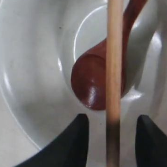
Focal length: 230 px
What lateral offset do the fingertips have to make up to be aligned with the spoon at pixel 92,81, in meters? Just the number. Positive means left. 0.010
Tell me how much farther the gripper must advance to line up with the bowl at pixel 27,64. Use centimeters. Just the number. 4.8
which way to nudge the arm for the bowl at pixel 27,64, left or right left
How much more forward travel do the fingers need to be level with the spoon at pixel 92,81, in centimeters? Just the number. 3.9
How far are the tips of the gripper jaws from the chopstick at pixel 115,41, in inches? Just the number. 2.1
